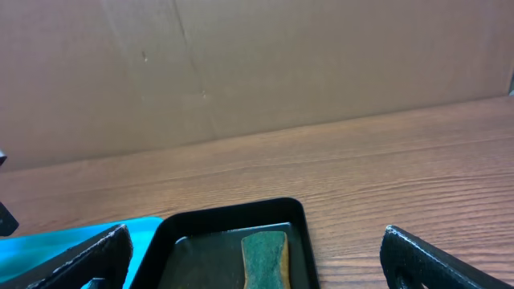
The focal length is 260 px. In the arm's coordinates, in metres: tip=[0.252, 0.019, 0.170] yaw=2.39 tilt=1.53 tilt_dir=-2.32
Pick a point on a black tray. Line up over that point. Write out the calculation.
Black tray: at (193, 257)
Going straight down, the gripper lands: below the picture
Error right in the picture ≈ -0.116 m
Error up in the picture ≈ 0.157 m
Picture right, in the arm's axes = (cos(yaw), sin(yaw)) = (cos(2.39), sin(2.39)) = (-0.731, 0.683)
Picture up, in the arm's axes = (-sin(yaw), cos(yaw)) = (-0.683, -0.731)
Move = error right × picture right + error up × picture up = -0.116 × (-0.731, 0.683) + 0.157 × (-0.683, -0.731) = (-0.022, -0.194) m
New position = tip + move = (0.252, 0.019) + (-0.022, -0.194) = (0.230, -0.175) m
Distance to move = √((-0.022)² + (-0.194)²) = 0.195 m
Lined up already (within 0.02 m)? 0.195 ≥ 0.02, so no
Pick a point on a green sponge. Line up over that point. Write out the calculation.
Green sponge: at (265, 245)
Going straight down, the gripper lands: below the picture
Error right in the picture ≈ -0.020 m
Error up in the picture ≈ 0.134 m
Picture right, in the arm's axes = (cos(yaw), sin(yaw)) = (cos(2.39), sin(2.39)) = (-0.731, 0.683)
Picture up, in the arm's axes = (-sin(yaw), cos(yaw)) = (-0.683, -0.731)
Move = error right × picture right + error up × picture up = -0.020 × (-0.731, 0.683) + 0.134 × (-0.683, -0.731) = (-0.077, -0.112) m
New position = tip + move = (0.252, 0.019) + (-0.077, -0.112) = (0.175, -0.093) m
Distance to move = √((-0.077)² + (-0.112)²) = 0.136 m
Lined up already (within 0.02 m)? 0.136 ≥ 0.02, so no
